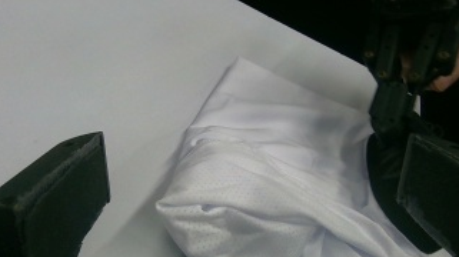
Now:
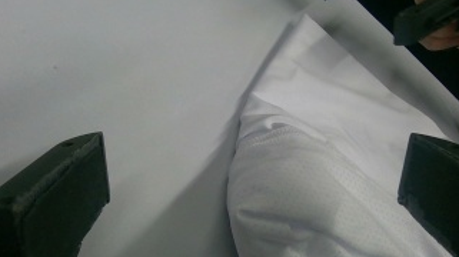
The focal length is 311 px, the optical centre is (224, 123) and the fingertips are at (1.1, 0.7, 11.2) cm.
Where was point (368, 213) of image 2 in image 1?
[273, 188]
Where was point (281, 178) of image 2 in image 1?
[195, 176]
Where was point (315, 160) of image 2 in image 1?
[224, 159]
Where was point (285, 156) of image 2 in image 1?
[200, 161]
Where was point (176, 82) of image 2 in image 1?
[127, 131]
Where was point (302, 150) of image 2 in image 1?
[215, 154]
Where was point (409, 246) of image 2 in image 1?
[316, 203]
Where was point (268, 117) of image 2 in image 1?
[194, 138]
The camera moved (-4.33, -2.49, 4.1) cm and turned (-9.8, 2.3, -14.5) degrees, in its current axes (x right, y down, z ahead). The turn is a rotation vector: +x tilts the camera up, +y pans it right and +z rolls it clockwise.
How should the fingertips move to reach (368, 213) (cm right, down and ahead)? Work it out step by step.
In image 1: (273, 188)
Lens distortion: small
Corrected for the turn = (273, 188) rotated by (9.8, -2.3, 14.5) degrees = (249, 143)
Parallax in x = 249 - 368 = -119 px
Pixels from centre = 249 - 224 = 25 px
Depth = (focal length × move right - pixels from centre × move ahead) / parallax = (311 × (-4.33) - 25 × 4.1) / (-119) = (-1346.63 - 102.5) / (-119) = -1449.13 / (-119) = 12.2 cm
Right of the camera = (x - centre x) × depth / focal length = (368 - 224) × 12.2 / 311 = 5.6 cm
Down from the camera = (y - centre y) × depth / focal length = (213 - 123) × 12.2 / 311 = 3.5 cm
Offset = (right, down, depth) - fingertips = (5.6, 3.5, 12.2) - (1.1, 0.7, 11.2) = (4.5, 2.8, 1.0) cm
Between the fingers? no
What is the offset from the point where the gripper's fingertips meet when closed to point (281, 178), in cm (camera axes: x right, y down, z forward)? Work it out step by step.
In image 1: (195, 176)
Lens distortion: small
Corrected for the turn = (195, 176) rotated by (9.8, -2.3, 14.5) degrees = (177, 113)
Parallax in x = 177 - 281 = -104 px
Pixels from centre = 177 - 224 = -47 px
Depth = (focal length × move right - pixels from centre × move ahead) / parallax = (311 × (-4.33) - (-47) × 4.1) / (-104) = (-1346.63 - (-192.7)) / (-104) = -1153.93 / (-104) = 11.1 cm
Right of the camera = (x - centre x) × depth / focal length = (281 - 224) × 11.1 / 311 = 2.0 cm
Down from the camera = (y - centre y) × depth / focal length = (178 - 123) × 11.1 / 311 = 2.0 cm
Offset = (right, down, depth) - fingertips = (2.0, 2.0, 11.1) - (1.1, 0.7, 11.2) = (0.9, 1.3, -0.1) cm
Between the fingers? maybe
